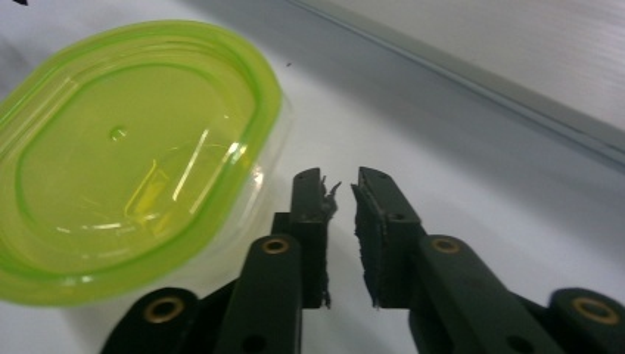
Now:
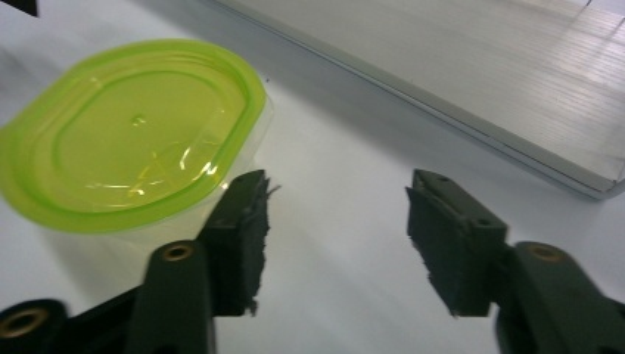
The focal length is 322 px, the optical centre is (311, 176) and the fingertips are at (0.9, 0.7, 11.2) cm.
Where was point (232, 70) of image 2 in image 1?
[236, 58]
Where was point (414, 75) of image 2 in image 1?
[477, 53]
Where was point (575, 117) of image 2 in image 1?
out of view
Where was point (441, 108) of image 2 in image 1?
[513, 95]
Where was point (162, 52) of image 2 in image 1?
[151, 40]
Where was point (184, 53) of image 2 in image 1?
[178, 39]
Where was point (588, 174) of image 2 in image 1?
out of view
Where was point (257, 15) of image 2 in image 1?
out of view
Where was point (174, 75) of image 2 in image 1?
[166, 69]
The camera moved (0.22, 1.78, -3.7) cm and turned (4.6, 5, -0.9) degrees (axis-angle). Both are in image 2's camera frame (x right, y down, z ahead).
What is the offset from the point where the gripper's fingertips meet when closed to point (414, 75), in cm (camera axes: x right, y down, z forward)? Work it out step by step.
Match in image 1: (477, 53)
Lens distortion: small
Corrected for the turn = (477, 53) rotated by (-4.6, -5, 0.9) degrees = (441, 88)
Parallax in x = 441 - 414 = 27 px
Pixels from centre = 441 - 311 = 130 px
Depth = (focal length * move right - pixels from centre * move ahead) / parallax = (322 * 0.22 - 130 * (-3.7)) / 27 = (70.84 - (-481)) / 27 = 551.84 / 27 = 20.4 cm
Right of the camera = (x - centre x) * depth / focal length = (414 - 311) * 20.4 / 322 = 6.5 cm
Down from the camera = (y - centre y) * depth / focal length = (75 - 176) * 20.4 / 322 = -6.4 cm
From the fingertips = (right, down, depth) - fingertips = (6.5, -6.4, 20.4) - (0.9, 0.7, 11.2) = (5.6, -7.1, 9.2) cm
Is that point where the fingertips would close? no
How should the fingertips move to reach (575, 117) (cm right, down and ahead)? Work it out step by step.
Match in image 1: out of view, so can't triangulate
Depth by eye ~ 17.8 cm
Right of the camera ~ 14.8 cm
Down from the camera ~ -3.3 cm
From the fingertips = (right, down, depth) - fingertips = (14.8, -3.3, 17.8) - (0.9, 0.7, 11.2) = (13.9, -4.0, 6.6) cm
Is that point where the fingertips would close? no
